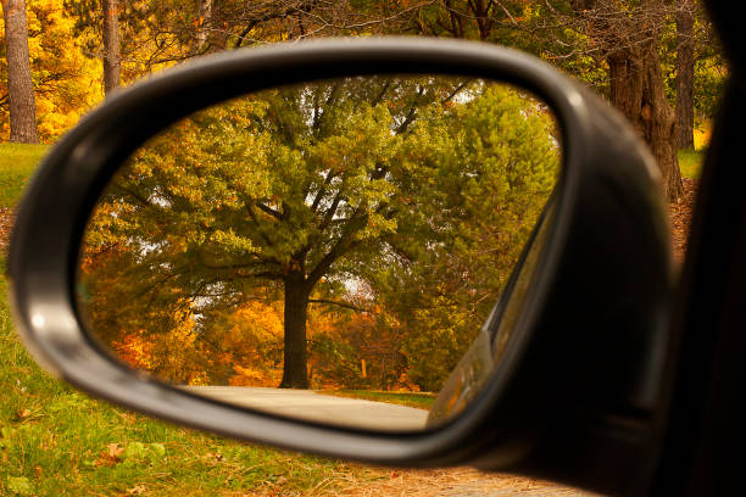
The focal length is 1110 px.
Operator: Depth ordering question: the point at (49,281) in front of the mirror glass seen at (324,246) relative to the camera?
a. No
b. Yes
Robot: b
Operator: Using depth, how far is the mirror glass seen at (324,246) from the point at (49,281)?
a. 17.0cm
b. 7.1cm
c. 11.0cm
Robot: c
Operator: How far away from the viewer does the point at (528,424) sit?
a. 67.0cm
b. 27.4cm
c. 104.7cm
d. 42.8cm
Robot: b
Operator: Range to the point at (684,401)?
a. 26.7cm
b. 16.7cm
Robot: a
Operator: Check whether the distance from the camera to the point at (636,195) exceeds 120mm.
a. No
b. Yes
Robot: b
